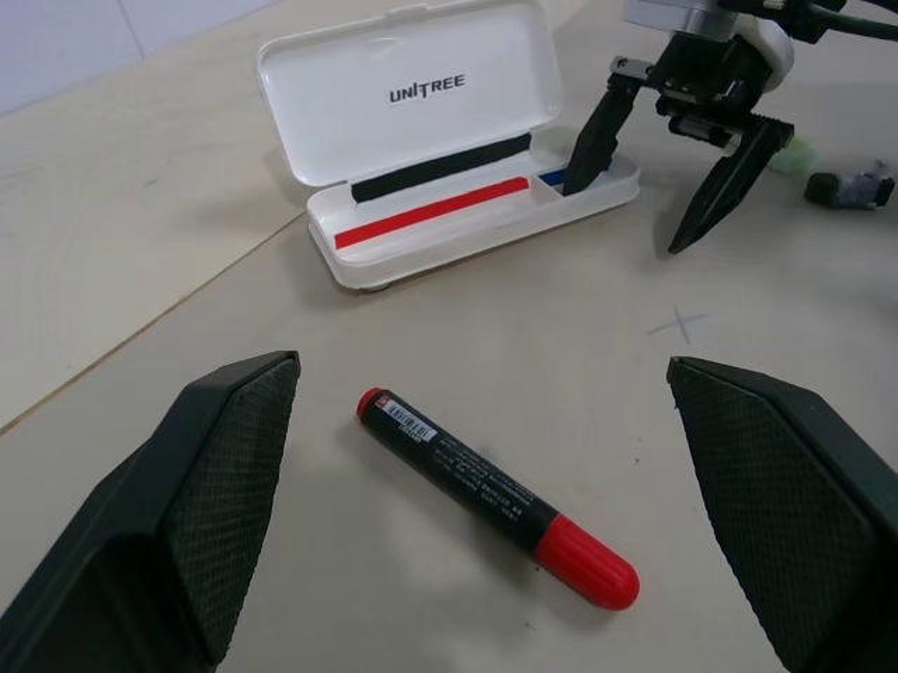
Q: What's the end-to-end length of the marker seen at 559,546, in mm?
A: 121mm.
